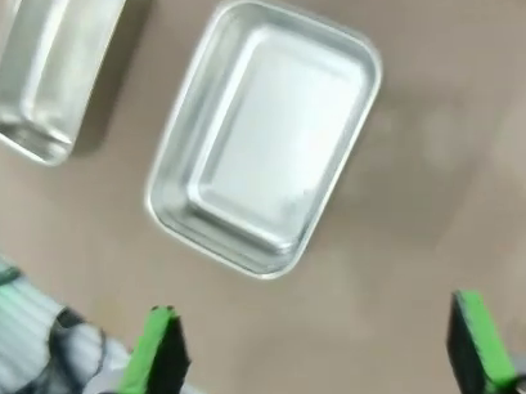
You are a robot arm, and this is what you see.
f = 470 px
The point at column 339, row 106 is 0 centimetres above the work surface.
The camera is 36 centimetres above the work surface.
